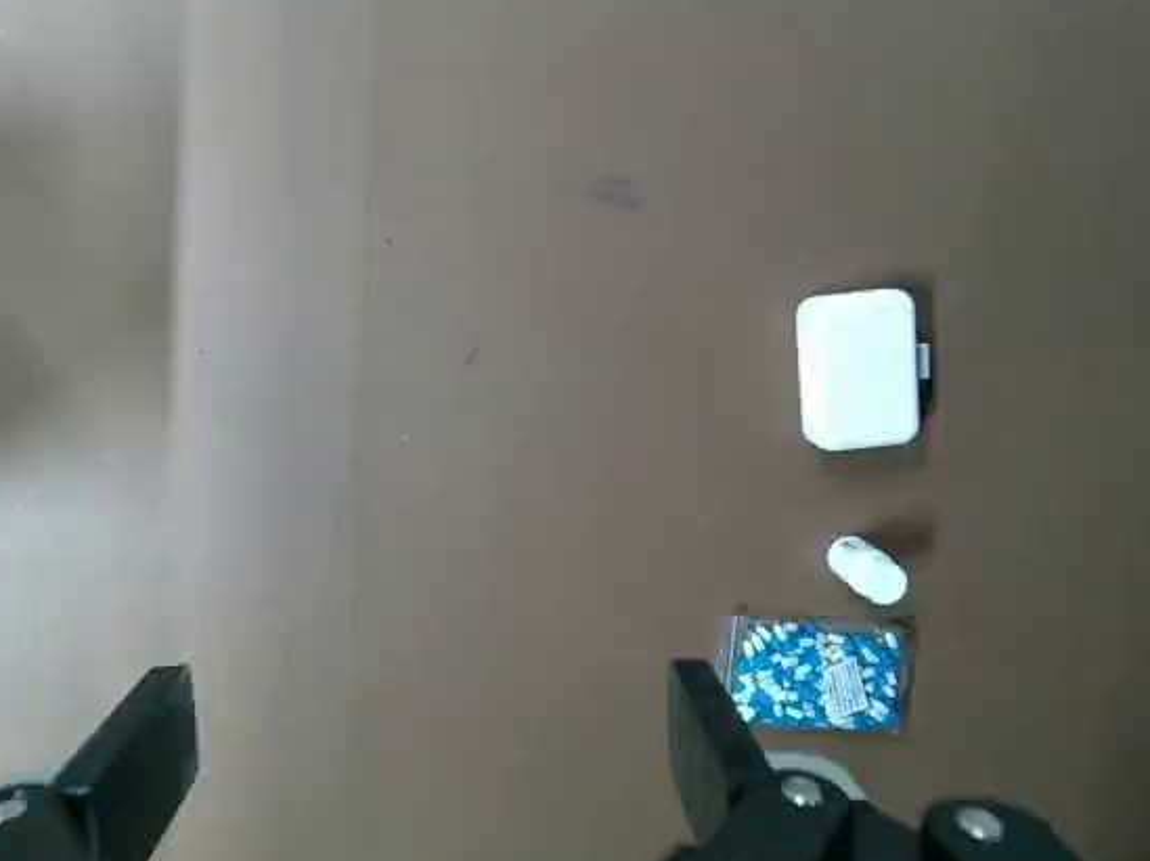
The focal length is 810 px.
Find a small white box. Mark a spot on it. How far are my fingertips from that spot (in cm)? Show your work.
Where the fingertips would meet: at (438, 669), depth ≈ 15.6 cm
Small white box: at (859, 359), depth ≈ 54.7 cm
Ahead = object depth - fingertip depth = 54.7 - 15.6 = 39.1 cm
Right of the fingertips ≈ 26.4 cm
Down from the fingertips ≈ -7.2 cm
Distance = √(ahead² + right² + down²) = √(39.1² + 26.4² + (-7.2)²) = 47.7 cm
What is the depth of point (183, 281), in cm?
56.9
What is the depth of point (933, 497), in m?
0.60
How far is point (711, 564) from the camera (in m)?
0.60
